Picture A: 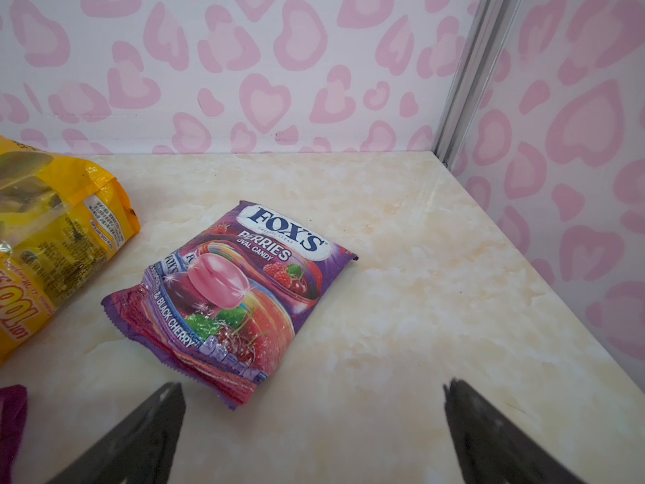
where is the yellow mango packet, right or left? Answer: left
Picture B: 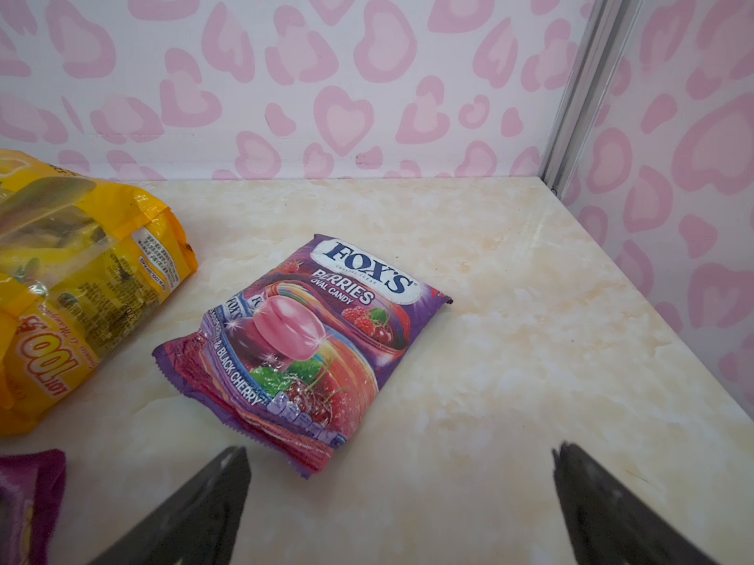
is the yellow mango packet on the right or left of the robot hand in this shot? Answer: left
